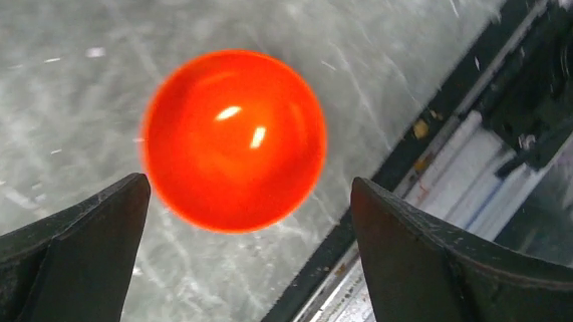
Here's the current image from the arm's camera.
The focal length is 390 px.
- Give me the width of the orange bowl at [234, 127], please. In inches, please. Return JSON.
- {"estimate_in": 4}
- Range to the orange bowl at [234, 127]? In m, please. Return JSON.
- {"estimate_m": 0.27}
